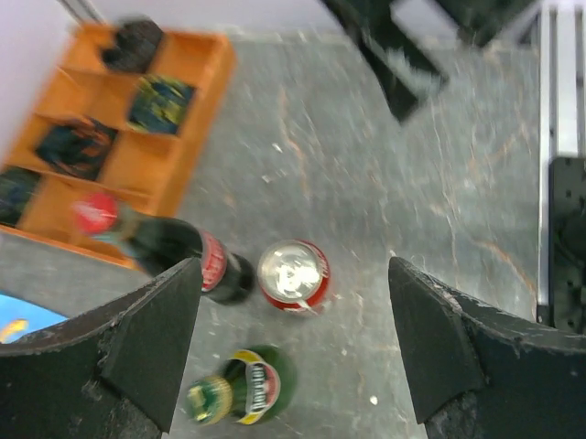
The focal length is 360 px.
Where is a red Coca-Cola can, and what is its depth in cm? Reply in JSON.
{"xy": [294, 267], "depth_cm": 30.8}
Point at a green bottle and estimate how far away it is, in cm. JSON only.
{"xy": [251, 389], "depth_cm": 26.5}
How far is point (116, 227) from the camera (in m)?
0.217
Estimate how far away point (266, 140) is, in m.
0.490
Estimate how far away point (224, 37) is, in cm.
50.4
